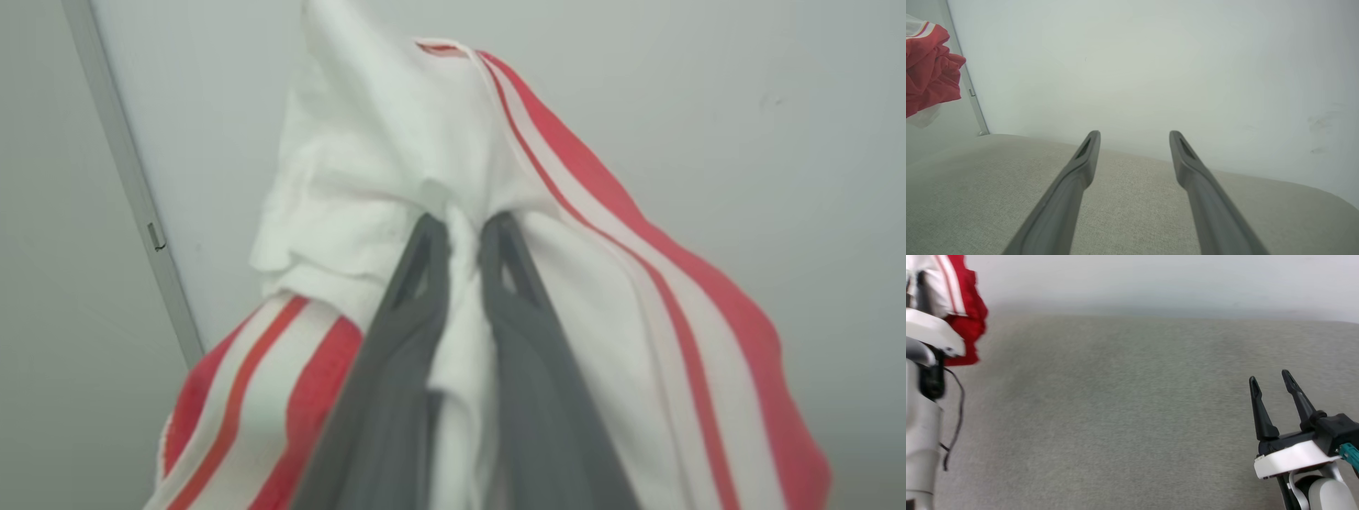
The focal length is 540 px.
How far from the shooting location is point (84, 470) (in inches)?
24.84

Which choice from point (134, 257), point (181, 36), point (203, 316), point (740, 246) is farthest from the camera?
point (203, 316)

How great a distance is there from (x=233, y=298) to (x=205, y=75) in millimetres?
282

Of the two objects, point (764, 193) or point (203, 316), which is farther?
point (203, 316)

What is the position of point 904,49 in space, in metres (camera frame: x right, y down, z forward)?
(0.364, -0.162, 0.382)

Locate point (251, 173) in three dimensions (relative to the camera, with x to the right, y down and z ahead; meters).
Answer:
(-0.231, -0.093, 0.619)

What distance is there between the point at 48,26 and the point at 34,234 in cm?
20.4

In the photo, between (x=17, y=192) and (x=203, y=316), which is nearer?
(x=17, y=192)

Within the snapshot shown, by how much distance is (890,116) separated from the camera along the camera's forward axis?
1.332 ft

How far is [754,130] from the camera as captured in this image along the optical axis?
44.3cm

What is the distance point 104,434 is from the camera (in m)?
0.651

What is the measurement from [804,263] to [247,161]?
1.925 feet

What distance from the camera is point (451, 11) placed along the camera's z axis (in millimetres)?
473

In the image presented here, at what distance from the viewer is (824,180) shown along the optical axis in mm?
443

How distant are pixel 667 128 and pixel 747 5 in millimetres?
119

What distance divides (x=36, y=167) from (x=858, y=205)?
77.2 cm

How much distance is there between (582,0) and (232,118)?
1.296ft

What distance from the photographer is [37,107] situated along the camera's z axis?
523 millimetres

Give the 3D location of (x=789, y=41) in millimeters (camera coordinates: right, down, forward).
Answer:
(279, -175, 404)

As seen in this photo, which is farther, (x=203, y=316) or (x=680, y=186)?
(x=203, y=316)

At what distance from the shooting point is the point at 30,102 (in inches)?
20.27

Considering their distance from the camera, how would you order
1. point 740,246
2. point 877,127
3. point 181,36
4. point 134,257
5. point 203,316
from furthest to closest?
point 203,316 > point 134,257 > point 181,36 > point 740,246 > point 877,127

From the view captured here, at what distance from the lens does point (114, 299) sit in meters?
0.638
